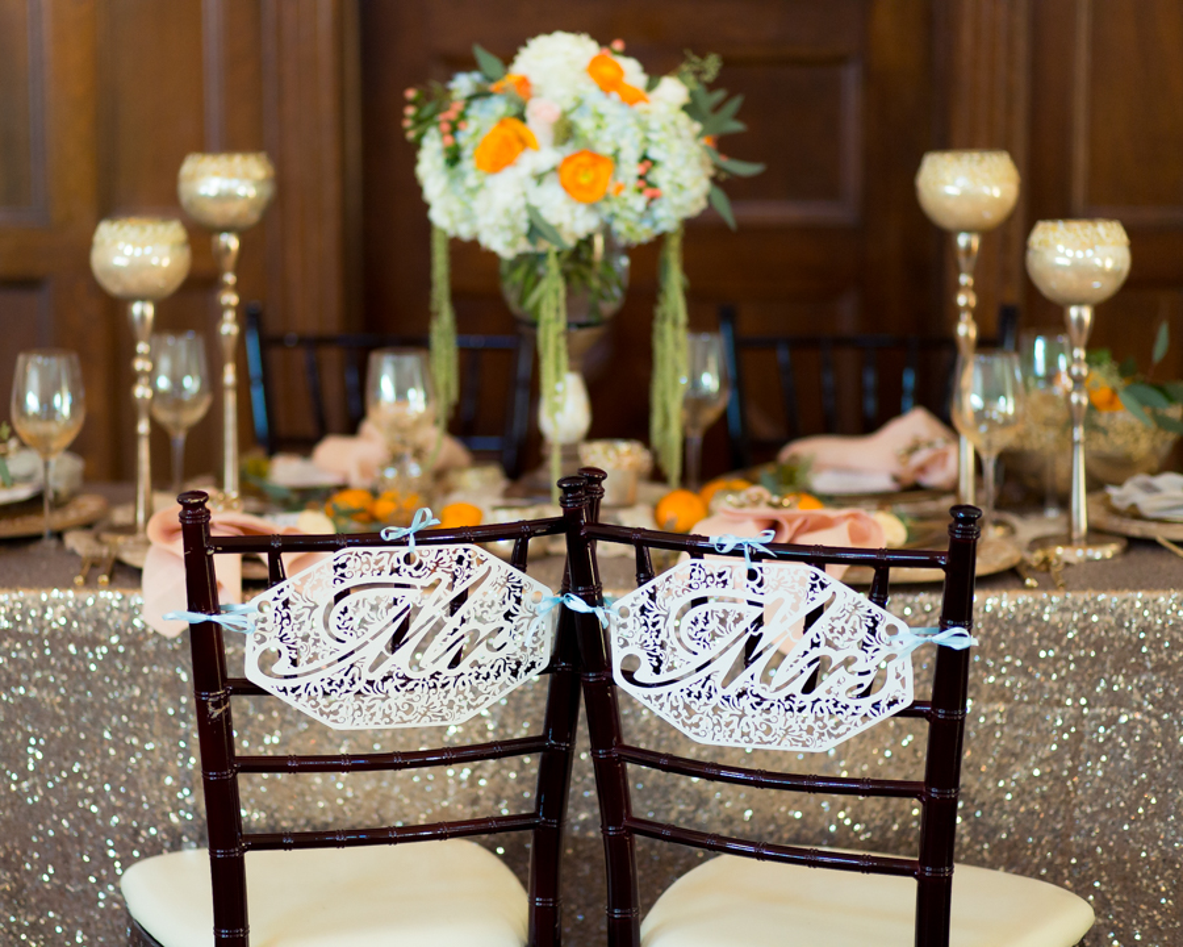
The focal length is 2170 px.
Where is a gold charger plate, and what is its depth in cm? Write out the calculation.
Location: (918, 576)
Endpoints: (844, 582), (1021, 553)
Size in pixels = sqrt((1021 - 844)^2 + (582 - 553)^2) = 179 px
Actual size: about 19.7 cm
Distance = focal length * actual size / size in pixels = 2170 * 19.7 / 179 = 238.8 cm
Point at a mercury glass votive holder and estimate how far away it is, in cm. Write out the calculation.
Location: (966, 216)
Endpoints: (966, 150), (966, 500)
Size in pixels = 500 - 150 = 350 px
Actual size: about 41.0 cm
Distance = focal length * actual size / size in pixels = 2170 * 41.0 / 350 = 254.2 cm
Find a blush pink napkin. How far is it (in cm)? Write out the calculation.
Location: (799, 535)
Endpoints: (693, 530), (883, 542)
Size in pixels = sqrt((883 - 693)^2 + (542 - 530)^2) = 190 px
Actual size: about 20.6 cm
Distance = focal length * actual size / size in pixels = 2170 * 20.6 / 190 = 235.3 cm
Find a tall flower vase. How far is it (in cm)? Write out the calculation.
Location: (580, 336)
Endpoints: (551, 488), (580, 241)
Size in pixels = sqrt((580 - 551)^2 + (488 - 241)^2) = 249 px
Actual size: about 31.0 cm
Distance = focal length * actual size / size in pixels = 2170 * 31.0 / 249 = 270.2 cm
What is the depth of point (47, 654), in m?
2.337
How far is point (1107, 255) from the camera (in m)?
2.423
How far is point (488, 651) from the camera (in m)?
2.061
